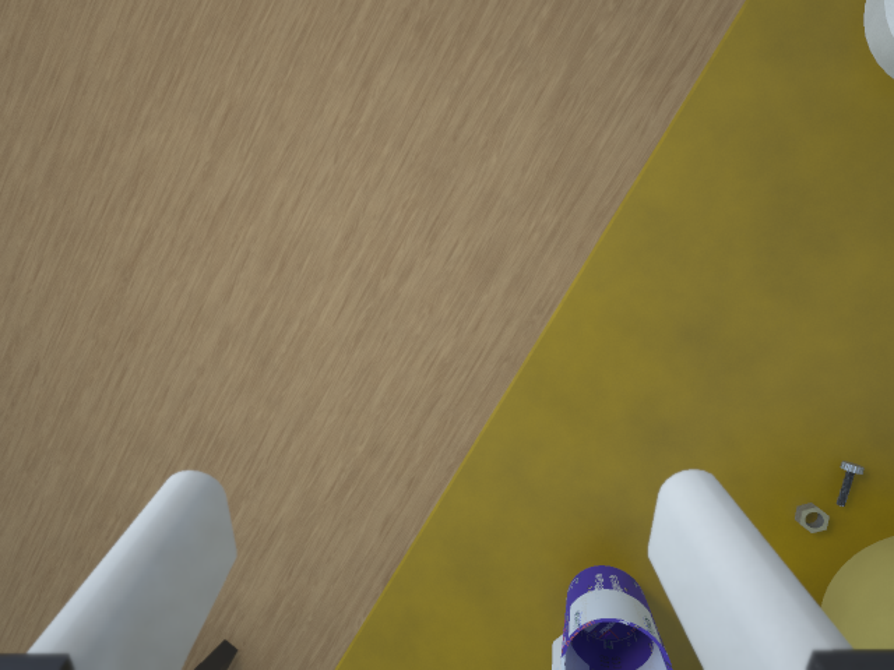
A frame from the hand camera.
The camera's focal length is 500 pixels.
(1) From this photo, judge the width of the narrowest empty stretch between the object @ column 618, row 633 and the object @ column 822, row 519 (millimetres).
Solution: about 93 millimeters
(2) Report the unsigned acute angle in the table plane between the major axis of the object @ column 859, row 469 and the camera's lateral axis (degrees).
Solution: about 77°
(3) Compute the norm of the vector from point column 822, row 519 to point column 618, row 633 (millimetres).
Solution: about 131 millimeters
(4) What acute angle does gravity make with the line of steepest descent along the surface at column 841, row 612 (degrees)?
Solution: about 13°
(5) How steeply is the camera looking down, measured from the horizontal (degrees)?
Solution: about 76°
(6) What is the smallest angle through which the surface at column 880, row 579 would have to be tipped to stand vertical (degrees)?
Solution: about 11°
